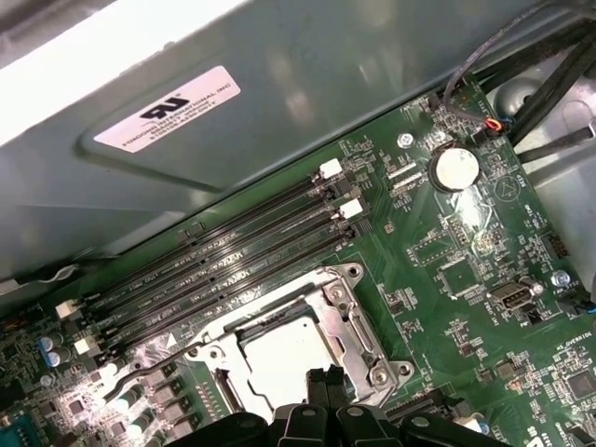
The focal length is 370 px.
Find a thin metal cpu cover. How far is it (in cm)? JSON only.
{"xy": [309, 325], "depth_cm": 18.0}
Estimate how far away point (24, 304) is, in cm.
19.8
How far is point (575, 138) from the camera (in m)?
0.19
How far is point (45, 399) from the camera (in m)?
0.20
